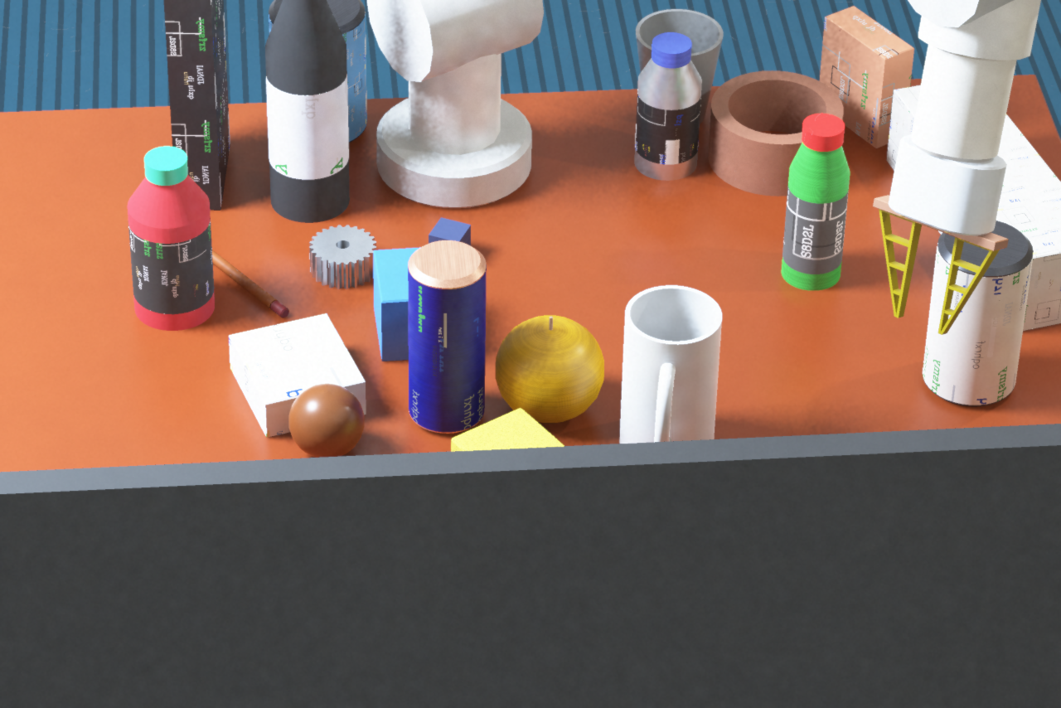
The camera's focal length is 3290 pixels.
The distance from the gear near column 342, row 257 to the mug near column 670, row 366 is 0.32 metres.
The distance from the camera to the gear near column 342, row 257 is 2.41 metres.
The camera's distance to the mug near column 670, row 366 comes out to 2.20 metres.
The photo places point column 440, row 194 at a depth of 2.49 metres.
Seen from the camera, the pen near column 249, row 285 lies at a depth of 2.41 metres.
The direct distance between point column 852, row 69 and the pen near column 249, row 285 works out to 0.51 metres.
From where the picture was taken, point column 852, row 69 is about 2.57 metres away.
